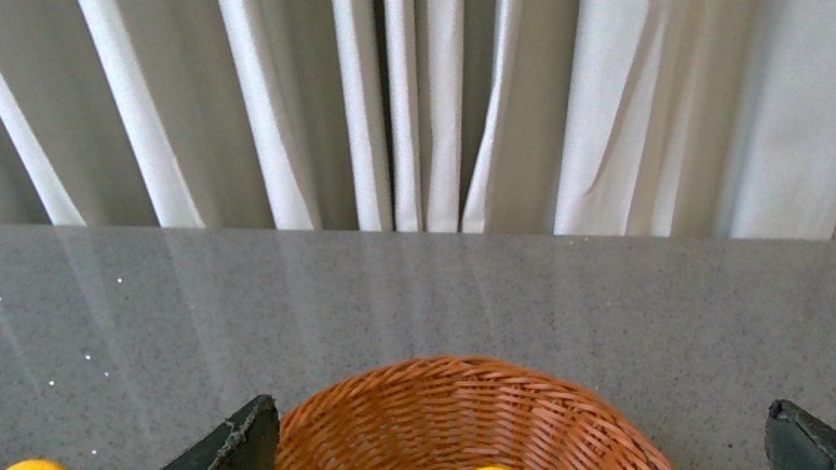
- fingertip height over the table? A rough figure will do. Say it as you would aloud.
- Twenty-four centimetres.
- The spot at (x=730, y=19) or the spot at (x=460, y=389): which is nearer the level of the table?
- The spot at (x=460, y=389).
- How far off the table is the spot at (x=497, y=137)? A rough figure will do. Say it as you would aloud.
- Twelve centimetres.
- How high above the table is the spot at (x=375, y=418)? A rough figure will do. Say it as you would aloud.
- Five centimetres.
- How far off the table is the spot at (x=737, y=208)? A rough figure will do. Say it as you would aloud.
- Three centimetres.
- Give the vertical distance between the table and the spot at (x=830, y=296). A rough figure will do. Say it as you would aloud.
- Zero centimetres.
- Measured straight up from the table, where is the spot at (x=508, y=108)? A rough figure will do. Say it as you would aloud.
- Fourteen centimetres.
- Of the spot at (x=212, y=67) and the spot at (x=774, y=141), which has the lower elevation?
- The spot at (x=774, y=141).
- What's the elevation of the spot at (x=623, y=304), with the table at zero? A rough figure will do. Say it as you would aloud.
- Zero centimetres.
